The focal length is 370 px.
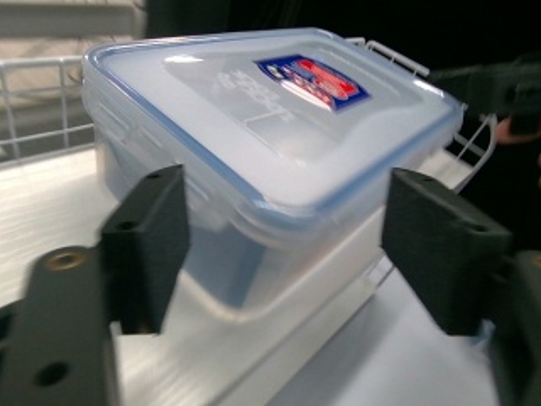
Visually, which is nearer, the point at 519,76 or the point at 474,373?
the point at 519,76

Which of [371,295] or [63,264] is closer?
[63,264]

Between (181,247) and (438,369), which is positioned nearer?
(181,247)

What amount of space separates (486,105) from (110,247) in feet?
0.735

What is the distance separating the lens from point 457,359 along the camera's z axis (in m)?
0.433

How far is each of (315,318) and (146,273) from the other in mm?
343

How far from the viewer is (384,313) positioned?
0.448 meters

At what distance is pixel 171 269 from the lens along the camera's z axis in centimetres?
9.3

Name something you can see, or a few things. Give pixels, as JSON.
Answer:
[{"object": "box", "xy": [276, 127]}]

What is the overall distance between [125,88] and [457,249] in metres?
0.139

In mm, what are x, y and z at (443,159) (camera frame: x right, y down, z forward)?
(160, -40, 341)

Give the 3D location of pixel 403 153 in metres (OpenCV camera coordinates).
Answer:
(0.063, -0.024, 0.176)

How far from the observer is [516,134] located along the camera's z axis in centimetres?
26.1

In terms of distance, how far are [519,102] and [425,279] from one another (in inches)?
6.98

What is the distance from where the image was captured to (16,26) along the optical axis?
4.334ft

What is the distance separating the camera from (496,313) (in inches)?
3.03

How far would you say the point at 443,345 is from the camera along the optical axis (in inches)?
17.41

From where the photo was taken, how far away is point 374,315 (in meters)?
0.442
